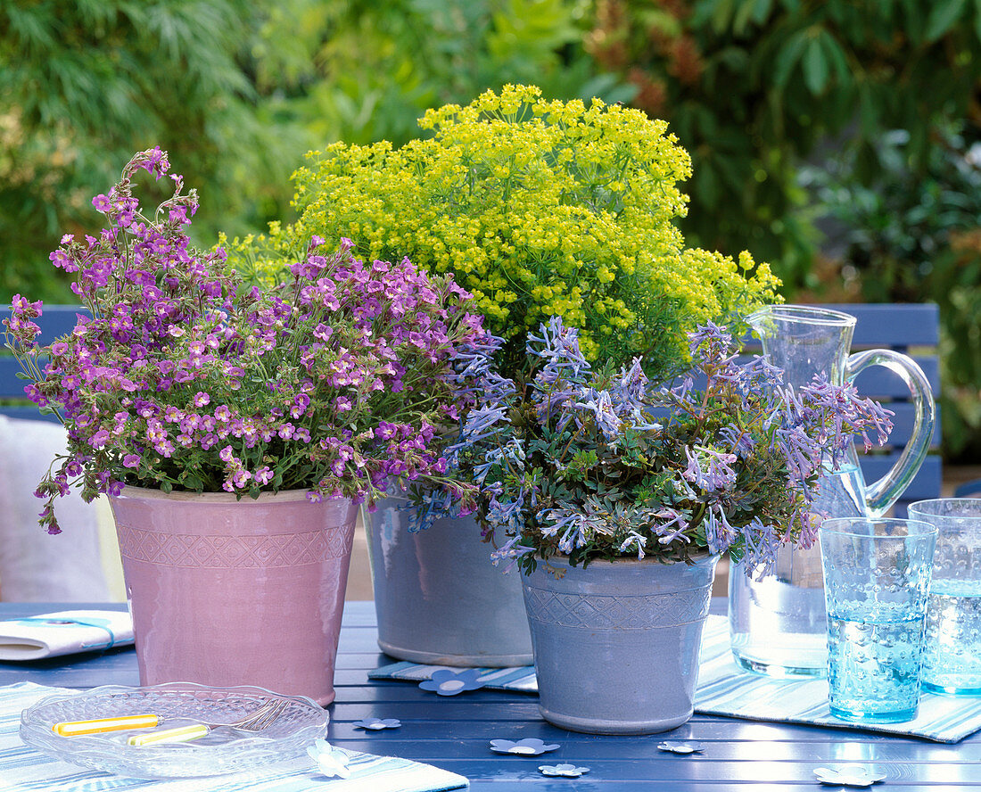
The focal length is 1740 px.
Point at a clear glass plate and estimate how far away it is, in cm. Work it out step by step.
Position in the image: (174, 714)
Edge pixels: (20, 730), (324, 730)
Apparent size = 324 - 20 = 304 px
Physical size ~ 18.5 cm
Distance = focal length * physical size / apparent size = 1740 * 18.5 / 304 = 105.9 cm
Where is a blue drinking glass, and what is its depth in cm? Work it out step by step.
Position in the image: (876, 615)
Edge pixels: (874, 721), (878, 519)
Apparent size = sqrt((878 - 874)**2 + (721 - 519)**2) = 202 px
Physical size ~ 13.0 cm
Distance = focal length * physical size / apparent size = 1740 * 13.0 / 202 = 112.0 cm
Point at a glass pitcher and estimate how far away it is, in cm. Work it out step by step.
Position in the image: (844, 490)
Edge pixels: (779, 673), (853, 317)
Apparent size = sqrt((853 - 779)**2 + (673 - 317)**2) = 364 px
Physical size ~ 25.7 cm
Distance = focal length * physical size / apparent size = 1740 * 25.7 / 364 = 122.9 cm
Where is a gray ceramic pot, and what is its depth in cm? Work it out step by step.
Position in the image: (619, 643)
Edge pixels: (539, 707), (717, 558)
Apparent size = sqrt((717 - 539)**2 + (707 - 558)**2) = 232 px
Physical size ~ 14.9 cm
Distance = focal length * physical size / apparent size = 1740 * 14.9 / 232 = 111.8 cm
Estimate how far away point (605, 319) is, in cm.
118.7
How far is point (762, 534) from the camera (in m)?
1.09
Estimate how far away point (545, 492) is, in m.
1.09
